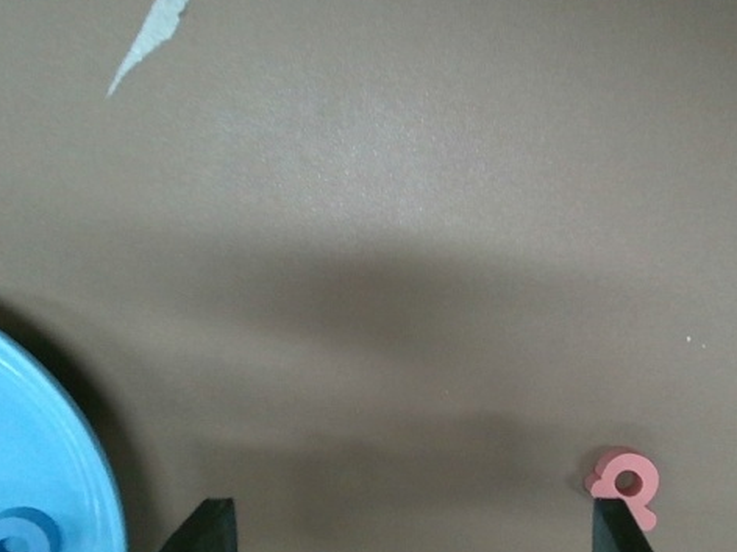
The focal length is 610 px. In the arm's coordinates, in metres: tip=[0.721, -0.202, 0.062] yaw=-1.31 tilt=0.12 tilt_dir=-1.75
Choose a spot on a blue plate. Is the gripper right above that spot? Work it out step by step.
Blue plate: at (35, 498)
Going straight down, the gripper lands at: (409, 420)
Offset right in the image ≈ -0.134 m
Offset up in the image ≈ -0.019 m
Image right, in the arm's axes = (cos(yaw), sin(yaw)) = (cos(-1.31), sin(-1.31)) = (0.258, -0.966)
Image up, in the arm's axes = (-sin(yaw), cos(yaw)) = (0.966, 0.258)
Move = offset right × image right + offset up × image up = -0.134 × (0.258, -0.966) + (-0.019) × (0.966, 0.258) = (-0.053, 0.125) m
New position = tip + move = (0.721, -0.202) + (-0.053, 0.125) = (0.668, -0.077) m
Distance to move = √((-0.053)² + 0.125²) = 0.136 m
Lined up (within 0.02 m)? 0.136 ≥ 0.02, so no
